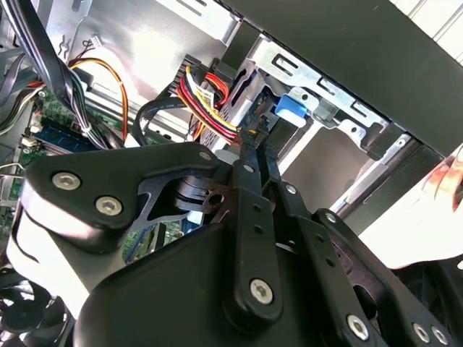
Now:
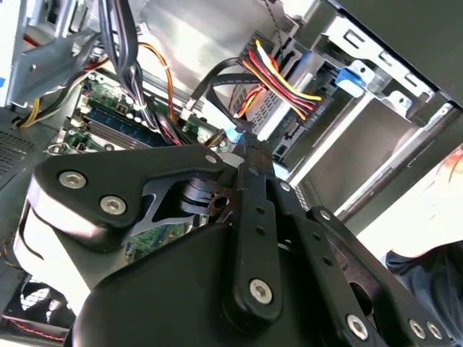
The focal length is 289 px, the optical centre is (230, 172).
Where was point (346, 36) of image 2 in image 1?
[275, 62]
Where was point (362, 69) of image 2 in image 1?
[304, 96]
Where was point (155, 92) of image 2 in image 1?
[115, 109]
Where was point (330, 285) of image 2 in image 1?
on the gripper
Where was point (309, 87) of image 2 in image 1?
[250, 115]
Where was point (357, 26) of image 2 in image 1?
[287, 50]
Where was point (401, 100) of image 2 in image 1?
[353, 130]
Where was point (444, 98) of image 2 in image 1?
[400, 129]
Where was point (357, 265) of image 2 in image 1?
on the gripper
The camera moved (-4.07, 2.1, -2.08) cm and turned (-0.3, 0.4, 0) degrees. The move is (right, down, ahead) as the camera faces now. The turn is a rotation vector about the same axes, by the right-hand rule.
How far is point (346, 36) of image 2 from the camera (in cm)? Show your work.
In image 1: (275, 62)
Lens distortion: small
With the camera's turn undone = (275, 62) rotated by (0.3, -0.4, 0) degrees = (273, 60)
Disparity in x = 273 - 346 = -73 px
Pixels from centre = 273 - 230 = 43 px
Depth = (focal length · move right - pixels from centre · move ahead) / disparity = (289 · (-4.07) - 43 · (-2.08)) / (-73) = (-1176.23 - (-89.44)) / (-73) = -1086.79 / (-73) = 14.9 cm
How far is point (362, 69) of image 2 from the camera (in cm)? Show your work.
In image 1: (304, 96)
Lens distortion: small
With the camera's turn undone = (304, 96) rotated by (0.3, -0.4, 0) degrees = (302, 95)
Disparity in x = 302 - 362 = -60 px
Pixels from centre = 302 - 230 = 72 px
Depth = (focal length · move right - pixels from centre · move ahead) / disparity = (289 · (-4.07) - 72 · (-2.08)) / (-60) = (-1176.23 - (-149.76)) / (-60) = -1026.47 / (-60) = 17.1 cm
